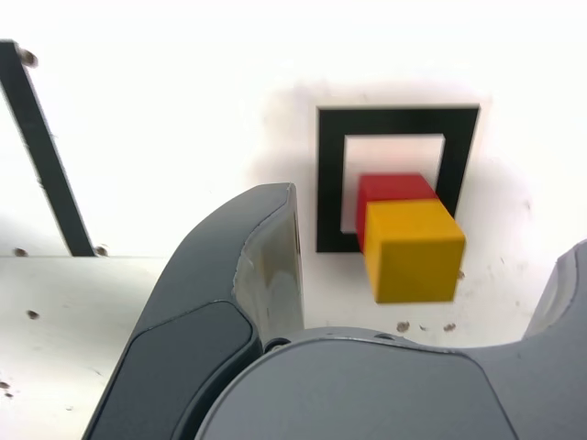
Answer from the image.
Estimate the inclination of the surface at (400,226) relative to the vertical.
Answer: 1°
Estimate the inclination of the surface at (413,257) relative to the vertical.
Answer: 87°
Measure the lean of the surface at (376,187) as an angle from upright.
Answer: 1°
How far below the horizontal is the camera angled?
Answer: 61°
